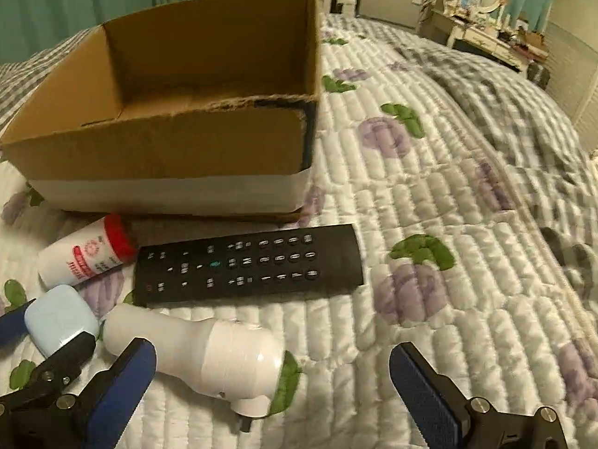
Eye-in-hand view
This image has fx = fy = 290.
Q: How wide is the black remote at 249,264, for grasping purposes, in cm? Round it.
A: around 4 centimeters
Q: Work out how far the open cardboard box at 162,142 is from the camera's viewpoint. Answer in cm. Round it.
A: around 13 centimeters
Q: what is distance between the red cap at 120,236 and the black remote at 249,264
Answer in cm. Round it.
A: around 9 centimeters
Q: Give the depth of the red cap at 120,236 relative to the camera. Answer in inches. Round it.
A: around 7 inches
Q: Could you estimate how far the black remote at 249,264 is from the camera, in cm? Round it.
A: around 17 centimeters
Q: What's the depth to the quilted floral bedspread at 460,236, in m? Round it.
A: around 0.15 meters
